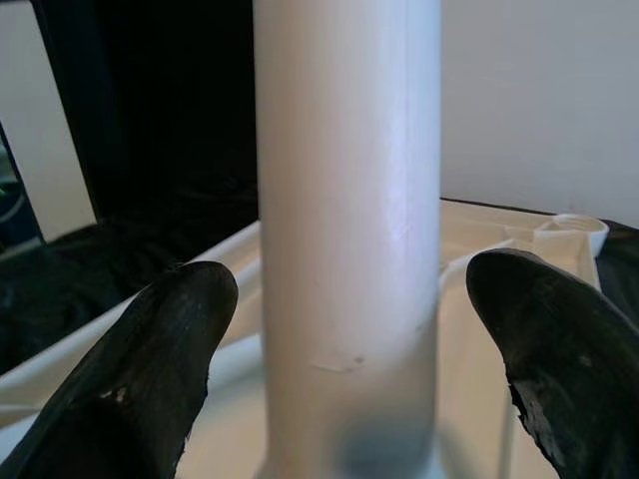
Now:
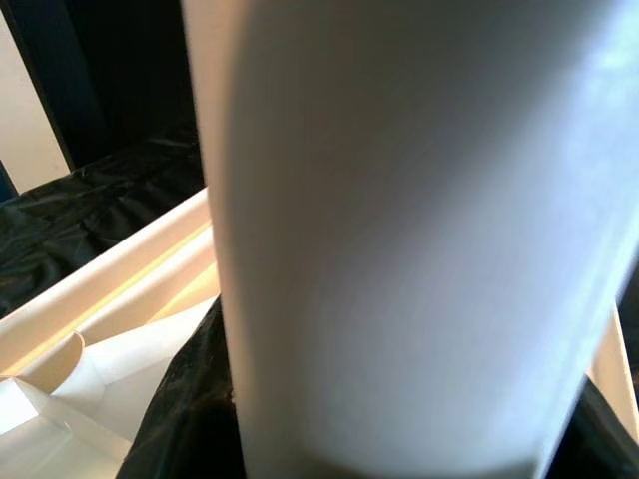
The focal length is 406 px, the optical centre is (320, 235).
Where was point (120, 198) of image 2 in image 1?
[146, 245]
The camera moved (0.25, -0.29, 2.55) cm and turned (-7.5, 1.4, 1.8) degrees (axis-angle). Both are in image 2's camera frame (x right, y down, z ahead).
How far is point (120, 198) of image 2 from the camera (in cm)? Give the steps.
In image 1: (146, 245)
Lens distortion: small
Corrected for the turn = (146, 245) rotated by (7.5, -1.4, -1.8) degrees = (133, 197)
Parallax in x = 133 - 120 = 13 px
Pixels from centre = 133 - 320 = -187 px
Depth = (focal length × move right - pixels from centre × move ahead) / parallax = (406 × 0.25 - (-187) × 2.55) / 13 = (101.5 - (-476.85)) / 13 = 578.35 / 13 = 44.5 cm
